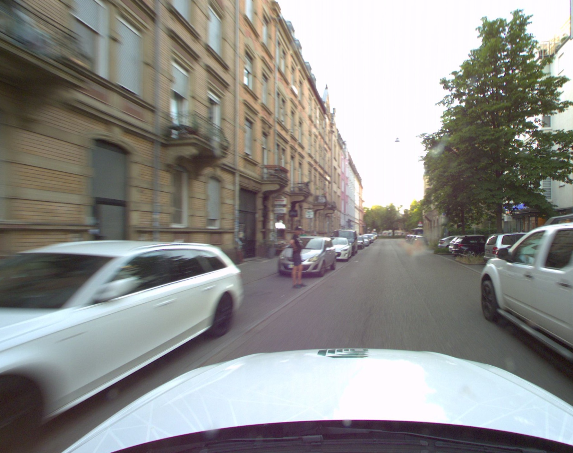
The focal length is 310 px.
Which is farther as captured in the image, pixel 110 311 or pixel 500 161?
pixel 500 161

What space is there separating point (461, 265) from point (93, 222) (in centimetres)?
1536

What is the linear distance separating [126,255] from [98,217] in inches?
240

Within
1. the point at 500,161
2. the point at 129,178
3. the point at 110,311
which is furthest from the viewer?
the point at 500,161

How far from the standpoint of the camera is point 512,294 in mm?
4159

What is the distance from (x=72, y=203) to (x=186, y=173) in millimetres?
4432

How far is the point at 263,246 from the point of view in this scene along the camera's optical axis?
60.2ft

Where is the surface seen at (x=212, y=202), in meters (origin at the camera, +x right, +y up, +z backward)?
(-2.98, 1.01, -13.96)

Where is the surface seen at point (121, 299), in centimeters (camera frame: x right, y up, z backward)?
(-151, -67, -322)

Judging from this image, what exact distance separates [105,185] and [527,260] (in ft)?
32.3

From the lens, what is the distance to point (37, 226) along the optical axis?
7.22 m

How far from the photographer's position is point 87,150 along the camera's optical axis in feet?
27.4

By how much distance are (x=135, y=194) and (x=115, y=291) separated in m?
7.27

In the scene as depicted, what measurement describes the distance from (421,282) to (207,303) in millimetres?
7404

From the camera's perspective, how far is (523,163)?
12719 mm

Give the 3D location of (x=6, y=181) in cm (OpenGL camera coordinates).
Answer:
(-520, 83, -692)

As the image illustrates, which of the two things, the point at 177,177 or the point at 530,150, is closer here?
the point at 177,177

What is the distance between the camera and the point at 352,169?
6500cm

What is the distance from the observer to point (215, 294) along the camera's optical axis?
471cm

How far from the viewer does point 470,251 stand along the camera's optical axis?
17217 millimetres

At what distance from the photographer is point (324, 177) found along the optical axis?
3600 centimetres

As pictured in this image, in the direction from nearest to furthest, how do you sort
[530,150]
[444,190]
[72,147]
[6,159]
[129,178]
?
[6,159] → [72,147] → [129,178] → [530,150] → [444,190]
